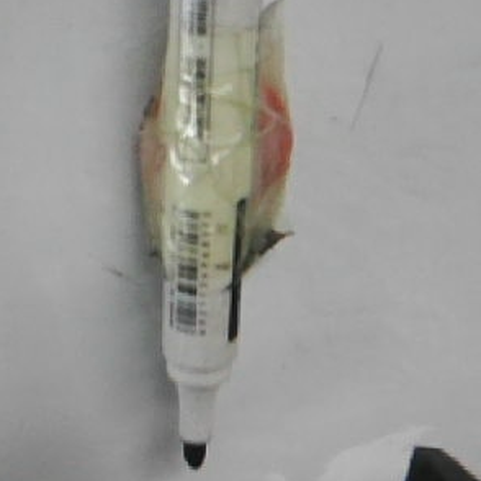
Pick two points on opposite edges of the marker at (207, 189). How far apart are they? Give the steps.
Real size ≈ 1.6 cm
Edges: (162, 188), (251, 191)
Size in pixels = √((251 − 162)² + (191 − 188)²) = 89 px
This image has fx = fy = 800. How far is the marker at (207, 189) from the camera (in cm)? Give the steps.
Distance from the camera = focal length × real size / size in pixels = 800 × 1.6 / 89 = 14.4 cm
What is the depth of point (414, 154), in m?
0.170
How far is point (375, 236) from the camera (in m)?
0.174
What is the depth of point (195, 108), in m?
0.132
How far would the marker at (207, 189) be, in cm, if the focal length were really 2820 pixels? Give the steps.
Distance from the camera = focal length × real size / size in pixels = 2820 × 1.6 / 89 = 50.7 cm
